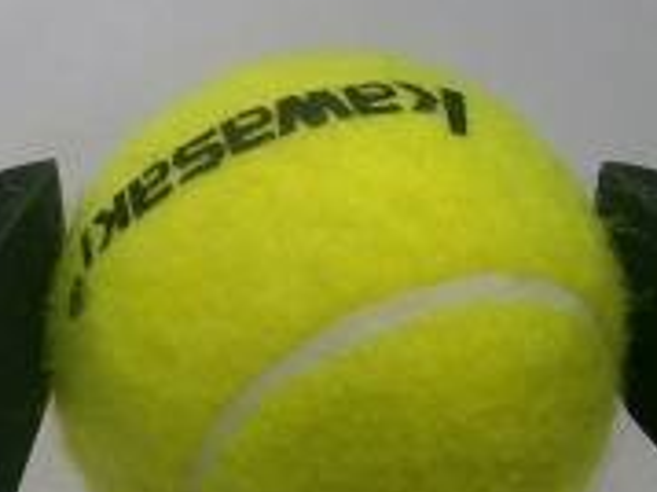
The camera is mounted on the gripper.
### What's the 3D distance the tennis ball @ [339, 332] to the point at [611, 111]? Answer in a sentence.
It comes to 201 mm.

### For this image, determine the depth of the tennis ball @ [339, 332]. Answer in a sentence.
Its depth is about 77 mm.

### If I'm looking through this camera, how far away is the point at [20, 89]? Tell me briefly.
212 mm or so.

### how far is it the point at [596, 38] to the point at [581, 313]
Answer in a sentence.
It's about 203 mm.

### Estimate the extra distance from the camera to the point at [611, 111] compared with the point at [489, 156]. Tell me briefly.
by 163 mm

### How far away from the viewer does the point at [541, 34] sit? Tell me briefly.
Close to 262 mm.

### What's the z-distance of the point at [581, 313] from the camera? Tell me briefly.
87 mm.

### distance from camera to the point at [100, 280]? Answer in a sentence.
The depth is 88 mm.

